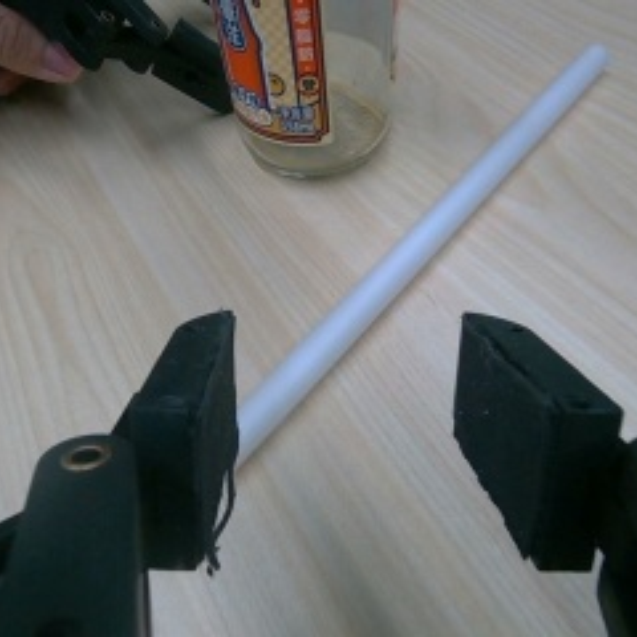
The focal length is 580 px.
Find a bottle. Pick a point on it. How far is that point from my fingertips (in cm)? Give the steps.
Where the fingertips would meet: pixel (341, 351), depth ≈ 11.2 cm
Bottle: pixel (306, 46), depth ≈ 18.0 cm
Ahead = object depth − fingertip depth = 18.0 − 11.2 = 6.8 cm
Right of the fingertips ≈ -0.6 cm
Down from the fingertips ≈ -9.2 cm
Straight-line distance = √(ahead² + right² + down²) = √(6.8² + (-0.6)² + (-9.2)²) = 11.5 cm
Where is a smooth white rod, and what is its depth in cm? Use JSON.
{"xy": [282, 391], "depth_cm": 16.7}
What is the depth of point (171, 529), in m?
0.074
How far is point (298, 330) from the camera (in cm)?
18.5
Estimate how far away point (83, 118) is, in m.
0.264
